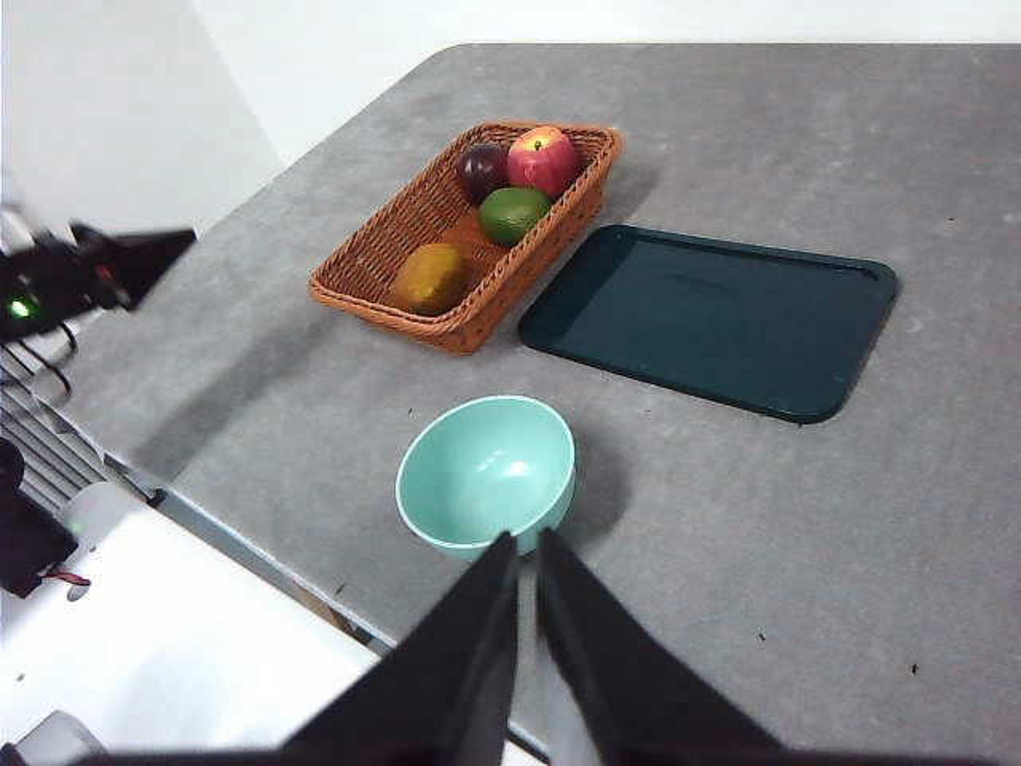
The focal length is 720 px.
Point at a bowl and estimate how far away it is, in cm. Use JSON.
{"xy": [487, 471], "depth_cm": 49.8}
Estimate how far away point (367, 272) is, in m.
0.686
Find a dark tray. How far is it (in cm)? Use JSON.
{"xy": [768, 331], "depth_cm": 53.8}
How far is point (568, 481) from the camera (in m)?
0.424
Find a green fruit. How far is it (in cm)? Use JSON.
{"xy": [508, 214], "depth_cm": 65.3}
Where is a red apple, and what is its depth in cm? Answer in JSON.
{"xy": [544, 160], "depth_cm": 66.7}
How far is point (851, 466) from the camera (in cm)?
44.9
